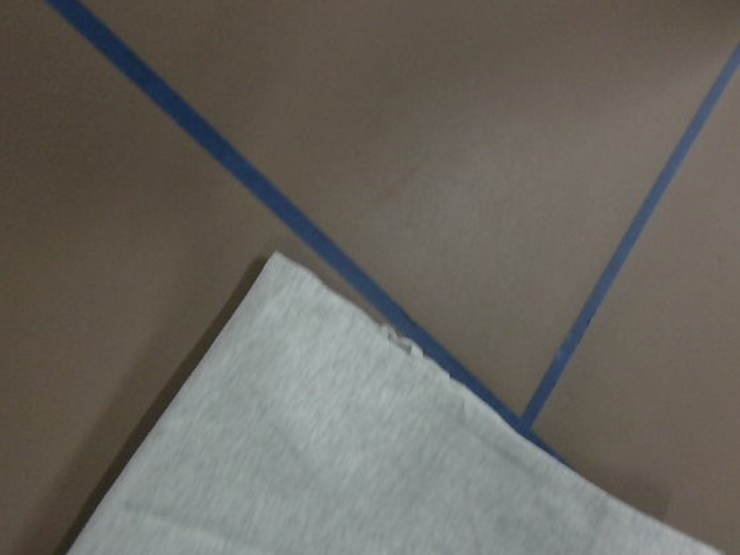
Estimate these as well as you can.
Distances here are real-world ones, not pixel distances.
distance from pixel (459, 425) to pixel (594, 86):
8.9 inches.
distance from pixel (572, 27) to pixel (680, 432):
10.5 inches.
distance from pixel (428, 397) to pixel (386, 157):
4.9 inches.
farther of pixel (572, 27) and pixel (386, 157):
Pixel (572, 27).
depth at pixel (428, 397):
12.3 inches.
